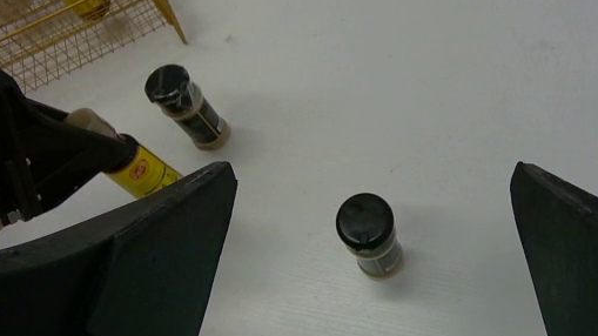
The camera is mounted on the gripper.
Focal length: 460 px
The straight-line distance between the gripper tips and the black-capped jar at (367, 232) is 7.1in.
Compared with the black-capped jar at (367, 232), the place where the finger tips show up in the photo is higher.
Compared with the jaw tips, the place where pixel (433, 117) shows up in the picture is higher.
